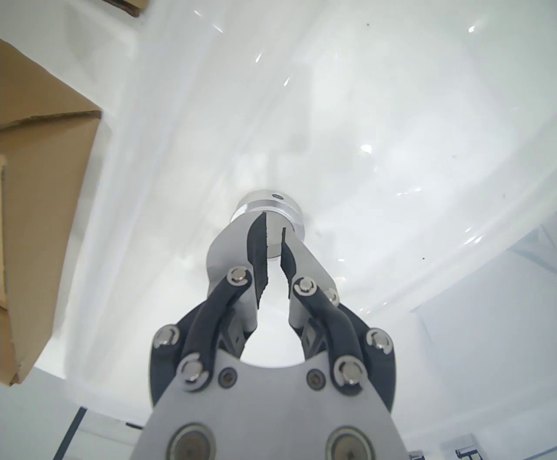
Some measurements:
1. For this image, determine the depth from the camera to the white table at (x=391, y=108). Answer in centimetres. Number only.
10.7
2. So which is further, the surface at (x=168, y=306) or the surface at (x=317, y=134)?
surface at (x=168, y=306)
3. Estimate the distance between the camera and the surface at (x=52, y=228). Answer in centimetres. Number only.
12.8
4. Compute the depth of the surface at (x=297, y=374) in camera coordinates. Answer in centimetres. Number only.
6.1
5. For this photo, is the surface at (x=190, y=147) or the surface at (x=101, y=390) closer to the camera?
surface at (x=190, y=147)
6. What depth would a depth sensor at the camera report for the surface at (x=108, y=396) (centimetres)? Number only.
35.8
